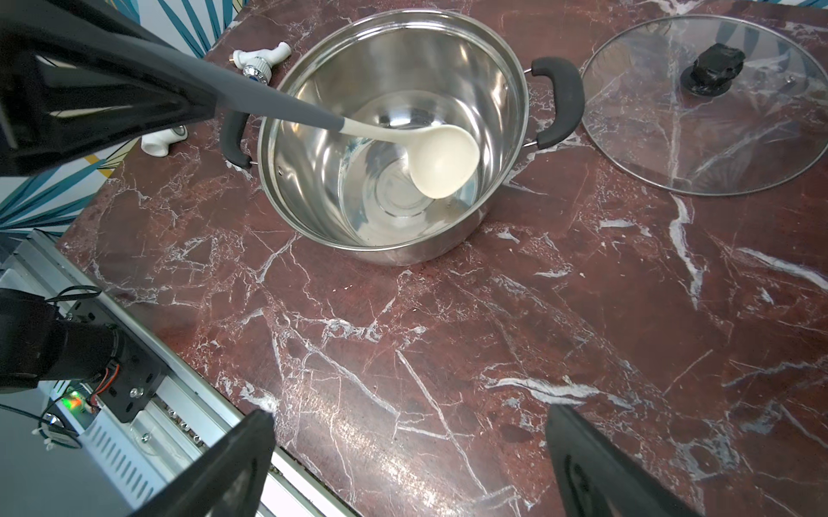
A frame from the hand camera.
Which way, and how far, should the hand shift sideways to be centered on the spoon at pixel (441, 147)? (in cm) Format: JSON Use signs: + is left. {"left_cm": -3.4}
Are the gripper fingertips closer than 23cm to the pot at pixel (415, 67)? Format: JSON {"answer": false}
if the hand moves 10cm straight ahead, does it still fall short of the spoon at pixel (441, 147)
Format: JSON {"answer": true}
